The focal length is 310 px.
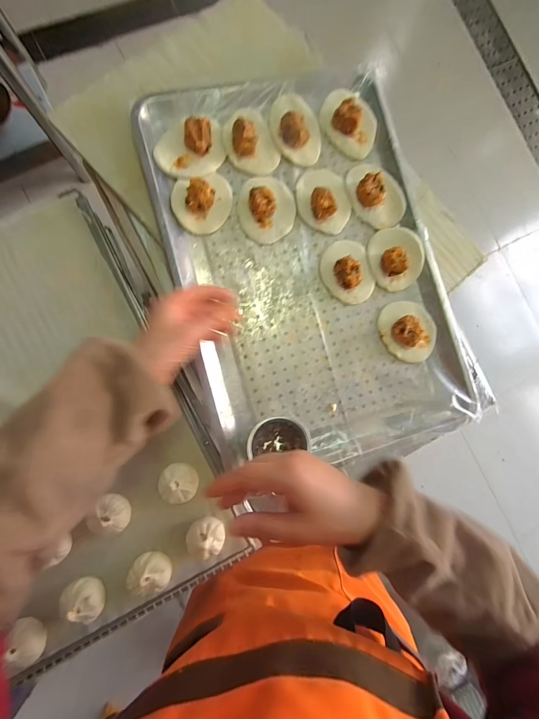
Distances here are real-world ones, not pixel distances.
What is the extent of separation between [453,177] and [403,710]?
81.66 inches

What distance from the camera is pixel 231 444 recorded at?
43.3 centimetres

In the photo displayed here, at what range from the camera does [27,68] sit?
1.03 m

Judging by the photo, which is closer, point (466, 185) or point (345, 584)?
point (345, 584)

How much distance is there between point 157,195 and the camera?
43.9cm

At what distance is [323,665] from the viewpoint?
8.18 inches

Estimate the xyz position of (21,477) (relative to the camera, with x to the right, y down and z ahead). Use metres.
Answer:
(-0.172, 0.082, 0.217)

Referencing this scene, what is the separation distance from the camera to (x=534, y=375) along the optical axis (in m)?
1.54

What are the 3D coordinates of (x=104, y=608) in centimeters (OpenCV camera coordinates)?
(-23.2, 35.0, 44.1)

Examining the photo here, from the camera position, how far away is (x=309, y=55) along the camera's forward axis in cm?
50.0

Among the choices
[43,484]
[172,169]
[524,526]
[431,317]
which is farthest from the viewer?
[524,526]

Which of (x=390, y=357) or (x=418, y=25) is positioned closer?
(x=390, y=357)

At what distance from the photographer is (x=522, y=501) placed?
5.080 feet

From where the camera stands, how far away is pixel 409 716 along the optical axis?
0.18m

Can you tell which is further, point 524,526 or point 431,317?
point 524,526

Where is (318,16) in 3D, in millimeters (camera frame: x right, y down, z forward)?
(249, -1750, 1595)

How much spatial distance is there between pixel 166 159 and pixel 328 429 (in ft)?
1.48

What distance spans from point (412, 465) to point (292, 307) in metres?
1.19

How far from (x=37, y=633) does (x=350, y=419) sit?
51.0 centimetres

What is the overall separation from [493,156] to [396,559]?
193.0 cm

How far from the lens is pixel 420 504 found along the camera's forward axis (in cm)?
26.6

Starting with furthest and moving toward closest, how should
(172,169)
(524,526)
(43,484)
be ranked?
(524,526) > (172,169) > (43,484)

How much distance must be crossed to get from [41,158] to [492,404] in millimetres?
1569
